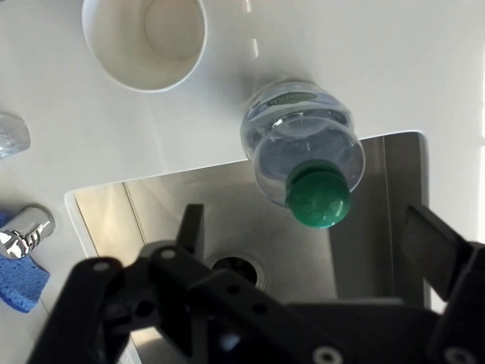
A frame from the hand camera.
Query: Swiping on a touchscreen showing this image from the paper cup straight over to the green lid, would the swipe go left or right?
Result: Right
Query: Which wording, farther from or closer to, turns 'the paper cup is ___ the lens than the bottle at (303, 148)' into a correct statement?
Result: Farther from
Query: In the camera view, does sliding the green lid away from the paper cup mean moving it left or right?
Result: Right
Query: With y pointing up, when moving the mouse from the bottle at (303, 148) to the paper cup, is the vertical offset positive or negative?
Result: Positive
